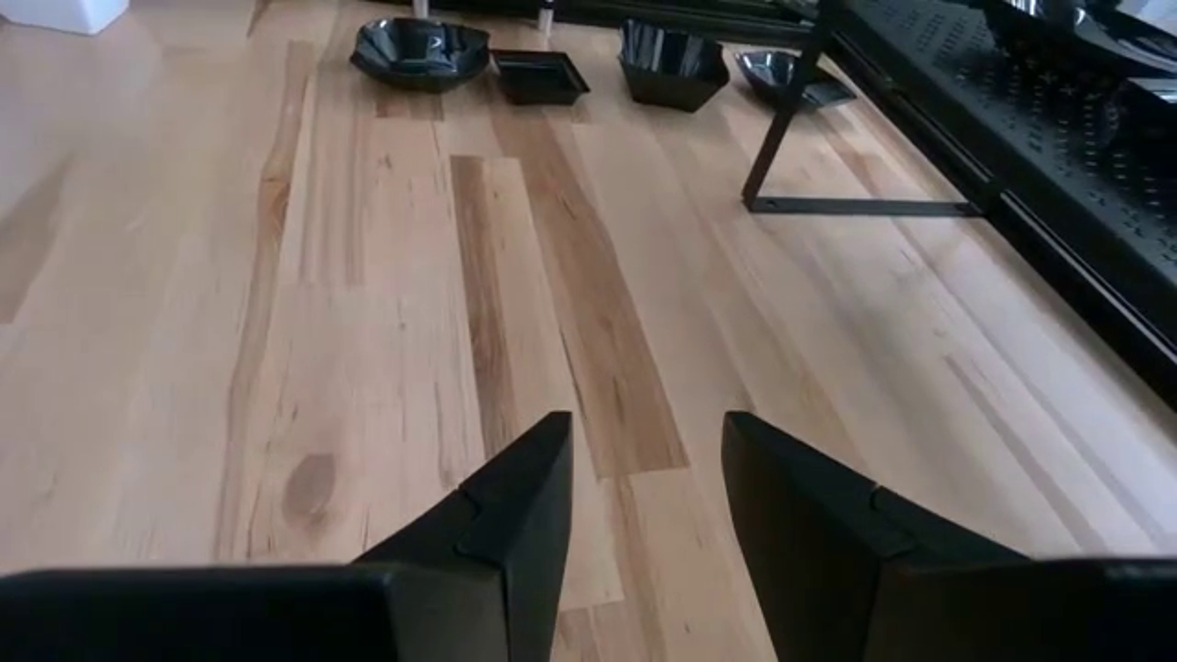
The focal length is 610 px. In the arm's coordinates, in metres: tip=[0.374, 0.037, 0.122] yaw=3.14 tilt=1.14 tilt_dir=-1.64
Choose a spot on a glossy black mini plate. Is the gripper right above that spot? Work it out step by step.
Glossy black mini plate: at (541, 81)
Spot straight below the gripper: below the image
Gap right in the image ≈ -0.044 m
Gap up in the image ≈ 0.382 m
Image right, in the arm's axes = (cos(yaw), sin(yaw)) = (cos(3.14), sin(3.14)) = (-1.000, 0.002)
Image up, in the arm's axes = (-sin(yaw), cos(yaw)) = (-0.002, -1.000)
Move = gap right × image right + gap up × image up = -0.044 × (-1.000, 0.002) + 0.382 × (-0.002, -1.000) = (0.043, -0.382) m
New position = tip + move = (0.374, 0.037) + (0.043, -0.382) = (0.417, -0.345) m
Length of the move = √(0.043² + (-0.382)²) = 0.384 m
Lined up (within 0.02 m)? 0.384 ≥ 0.02, so no
